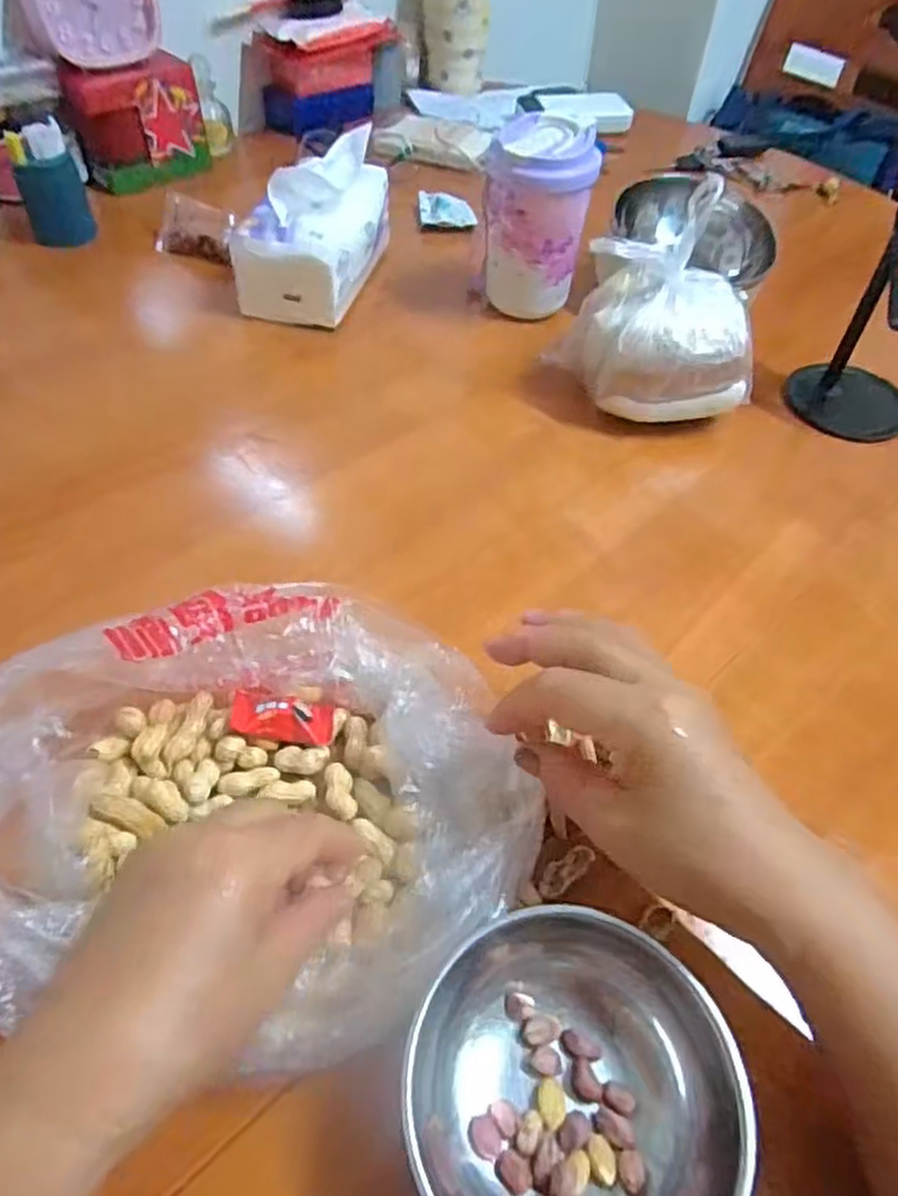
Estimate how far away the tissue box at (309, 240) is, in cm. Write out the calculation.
Edges: (369, 123), (246, 317)
Physical size ≈ 20.0 cm
Size in the image = √((369 - 246)² + (317 - 123)²) = 230 px
Focal length ≈ 730 px
Distance from the camera = focal length × physical size / size in the image = 730 × 20.0 / 230 = 63.5 cm
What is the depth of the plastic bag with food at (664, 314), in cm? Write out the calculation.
Edges: (708, 174), (708, 419)
Physical size ≈ 17.9 cm
Size in the image = 419 - 174 = 245 px
Distance from the camera = focal length × physical size / size in the image = 730 × 17.9 / 245 = 53.3 cm
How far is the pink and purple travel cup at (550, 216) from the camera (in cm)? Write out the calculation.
Edges: (554, 116), (504, 317)
Physical size ≈ 17.2 cm
Size in the image = √((554 - 504)² + (317 - 116)²) = 207 px
Distance from the camera = focal length × physical size / size in the image = 730 × 17.2 / 207 = 60.7 cm
